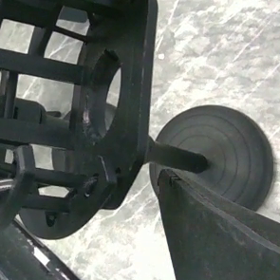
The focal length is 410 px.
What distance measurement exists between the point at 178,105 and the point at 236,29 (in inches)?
3.41

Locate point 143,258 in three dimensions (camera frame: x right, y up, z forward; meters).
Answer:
(0.002, -0.116, 0.416)

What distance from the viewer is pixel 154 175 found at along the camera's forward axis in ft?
1.351

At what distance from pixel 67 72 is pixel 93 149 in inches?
1.48

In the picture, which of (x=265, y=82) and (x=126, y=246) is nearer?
(x=265, y=82)

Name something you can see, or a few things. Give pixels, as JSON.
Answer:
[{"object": "mount", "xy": [49, 86]}]

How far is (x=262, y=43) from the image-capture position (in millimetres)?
386

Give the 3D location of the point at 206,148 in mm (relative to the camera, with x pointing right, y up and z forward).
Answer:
(55, -7, 381)

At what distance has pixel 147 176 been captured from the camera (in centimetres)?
42.9

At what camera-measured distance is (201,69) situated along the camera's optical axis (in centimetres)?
41.4

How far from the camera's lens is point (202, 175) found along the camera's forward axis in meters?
0.378

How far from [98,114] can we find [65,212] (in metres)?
0.042

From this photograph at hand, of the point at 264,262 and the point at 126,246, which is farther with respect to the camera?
the point at 126,246

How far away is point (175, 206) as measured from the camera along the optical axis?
0.132m

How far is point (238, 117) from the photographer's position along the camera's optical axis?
37.7 centimetres

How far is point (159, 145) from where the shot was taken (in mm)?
322

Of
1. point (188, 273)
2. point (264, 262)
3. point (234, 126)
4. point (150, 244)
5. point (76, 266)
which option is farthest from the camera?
point (76, 266)

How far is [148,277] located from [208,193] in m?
0.311
